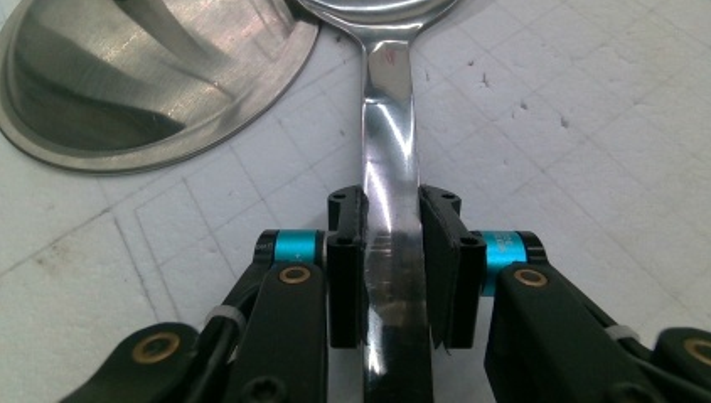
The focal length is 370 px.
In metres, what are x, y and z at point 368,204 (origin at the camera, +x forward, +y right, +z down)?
(0.099, 0.003, 0.001)

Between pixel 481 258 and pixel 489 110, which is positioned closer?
pixel 481 258

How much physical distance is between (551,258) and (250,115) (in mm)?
111

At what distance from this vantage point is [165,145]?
13.3 centimetres

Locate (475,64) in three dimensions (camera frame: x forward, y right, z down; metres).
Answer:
(0.135, 0.045, -0.051)

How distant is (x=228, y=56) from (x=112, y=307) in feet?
0.328

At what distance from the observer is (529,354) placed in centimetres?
5.6

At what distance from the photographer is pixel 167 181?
0.427ft

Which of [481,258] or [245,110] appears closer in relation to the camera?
[481,258]

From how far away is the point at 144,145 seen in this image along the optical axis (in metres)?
0.133

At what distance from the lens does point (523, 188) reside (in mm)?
115

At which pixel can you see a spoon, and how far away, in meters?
(388, 142), 0.107 meters

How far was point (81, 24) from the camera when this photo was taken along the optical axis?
0.499ft

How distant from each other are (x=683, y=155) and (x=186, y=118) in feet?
0.553

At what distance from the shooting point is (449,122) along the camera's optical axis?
12.7cm

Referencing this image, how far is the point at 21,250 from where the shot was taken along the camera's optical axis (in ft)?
0.412

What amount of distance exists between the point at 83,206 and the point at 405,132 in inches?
4.57

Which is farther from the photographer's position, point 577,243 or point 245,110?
point 245,110
